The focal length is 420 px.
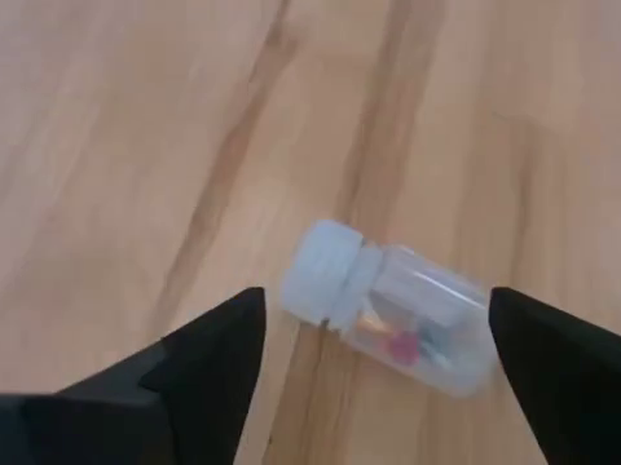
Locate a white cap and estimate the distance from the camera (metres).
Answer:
(324, 269), 0.137 metres

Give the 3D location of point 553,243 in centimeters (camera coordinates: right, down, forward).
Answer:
(9.5, 0.4, 15.8)

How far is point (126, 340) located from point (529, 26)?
0.219m

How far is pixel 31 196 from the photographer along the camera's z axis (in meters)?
0.150

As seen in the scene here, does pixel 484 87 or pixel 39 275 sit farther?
pixel 484 87

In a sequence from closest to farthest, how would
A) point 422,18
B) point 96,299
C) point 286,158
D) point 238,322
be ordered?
1. point 238,322
2. point 96,299
3. point 286,158
4. point 422,18

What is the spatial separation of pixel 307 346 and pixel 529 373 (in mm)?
73

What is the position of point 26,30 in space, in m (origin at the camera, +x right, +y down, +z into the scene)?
(-0.112, -0.080, 0.172)

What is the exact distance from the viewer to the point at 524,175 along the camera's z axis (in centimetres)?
16.7

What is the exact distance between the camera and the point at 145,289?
0.142 metres

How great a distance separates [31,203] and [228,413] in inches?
4.43

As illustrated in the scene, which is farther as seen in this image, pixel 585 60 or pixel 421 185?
pixel 585 60

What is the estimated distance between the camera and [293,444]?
0.425 feet

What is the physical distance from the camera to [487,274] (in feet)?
0.499

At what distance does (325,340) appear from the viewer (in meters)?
0.141

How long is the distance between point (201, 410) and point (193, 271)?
0.258 ft

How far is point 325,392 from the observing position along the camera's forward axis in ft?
0.443

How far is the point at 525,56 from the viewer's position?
0.188m
